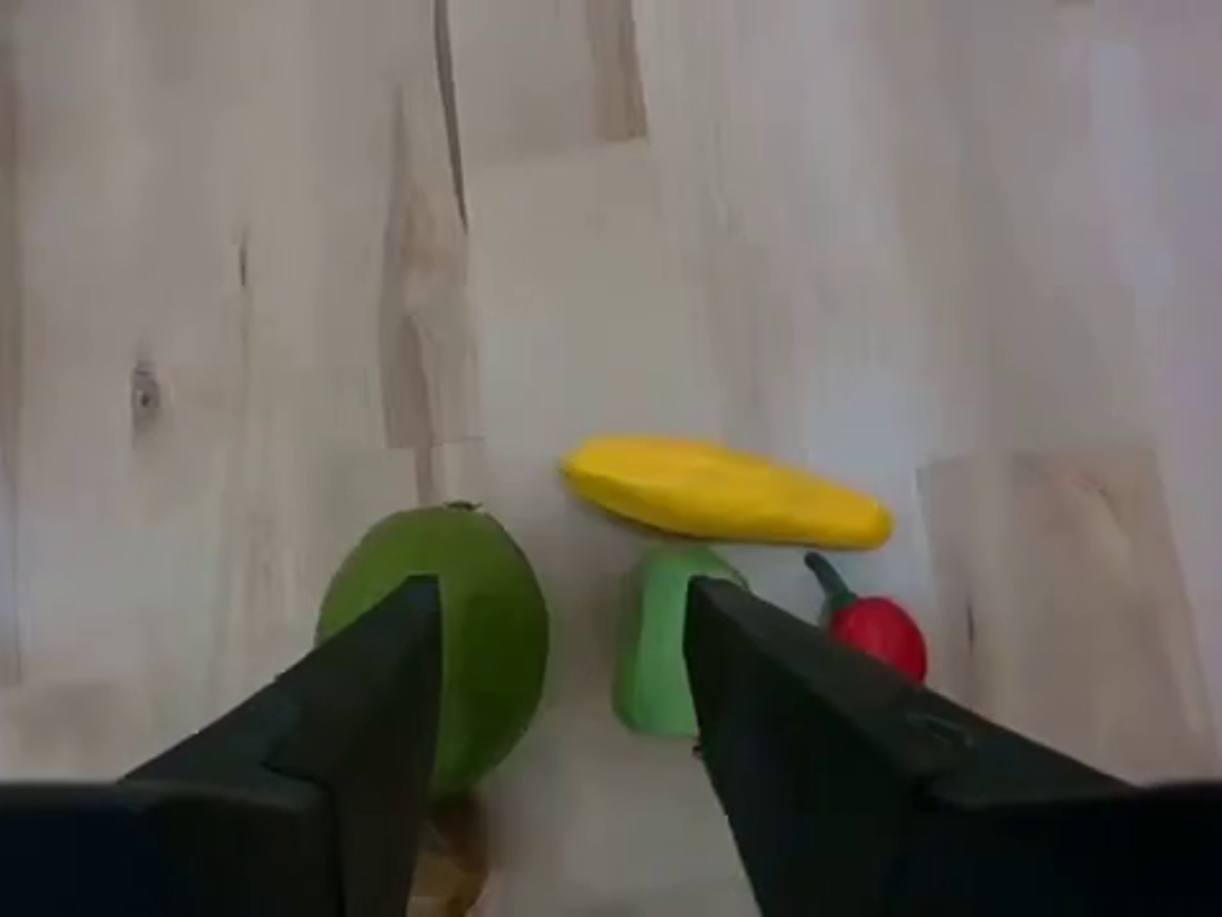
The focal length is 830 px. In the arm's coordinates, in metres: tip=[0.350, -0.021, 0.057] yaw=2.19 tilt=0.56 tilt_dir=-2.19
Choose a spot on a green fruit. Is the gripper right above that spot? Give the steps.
Green fruit: pixel (446, 543)
Going straight down, the gripper lands at: (602, 611)
Error right in the image ≈ -0.025 m
Error up in the image ≈ 0.012 m
Image right, in the arm's axes = (cos(yaw), sin(yaw)) = (cos(2.19), sin(2.19)) = (-0.580, 0.814)
Image up, in the arm's axes = (-sin(yaw), cos(yaw)) = (-0.814, -0.580)
Move = error right * image right + error up * image up = -0.025 * (-0.580, 0.814) + 0.012 * (-0.814, -0.580) = (0.005, -0.027) m
New position = tip + move = (0.350, -0.021) + (0.005, -0.027) = (0.355, -0.048) m
Length of the move = sqrt(0.005^2 + (-0.027)^2) = 0.027 m
Lined up (within 0.02 m)? 0.027 >= 0.02, so no
